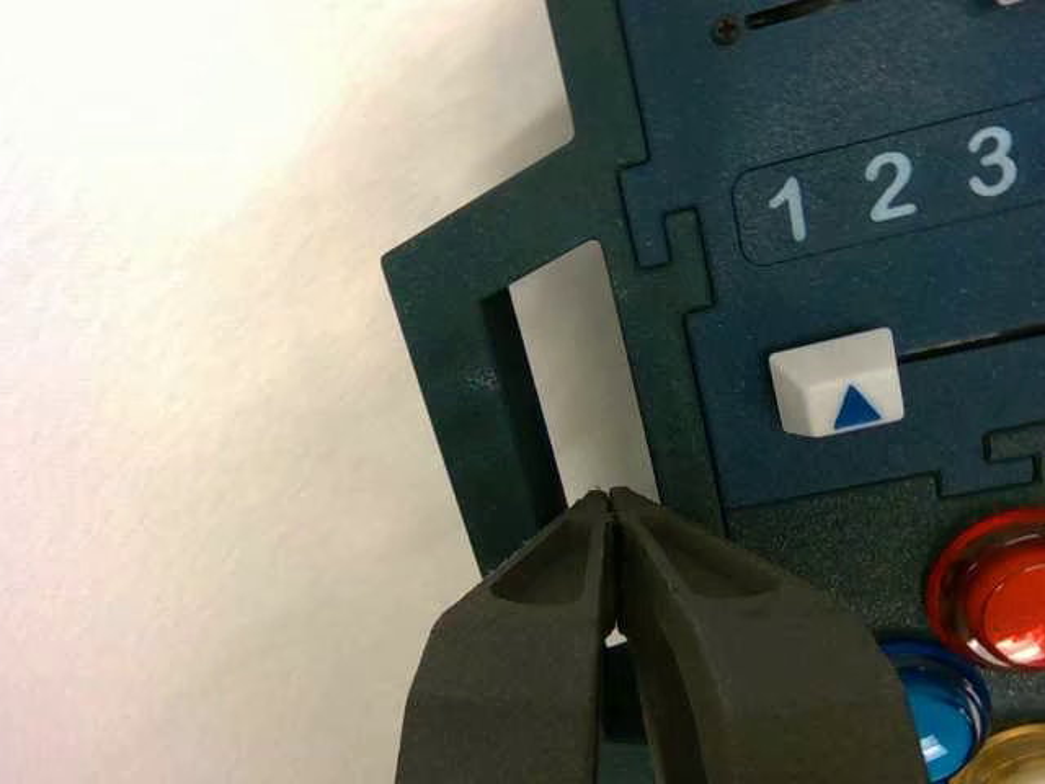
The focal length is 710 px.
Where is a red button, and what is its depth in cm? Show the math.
Pixel: (1026, 580)
Opposite edges: (1024, 508), (1024, 668)
Size in the image = 668 − 508 = 160 px
Actual size ≈ 3.2 cm
Distance = focal length × actual size ÷ size in the image = 710 × 3.2 ÷ 160 = 14.2 cm
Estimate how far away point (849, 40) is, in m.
0.113
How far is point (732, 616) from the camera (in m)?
0.082
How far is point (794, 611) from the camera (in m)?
0.083
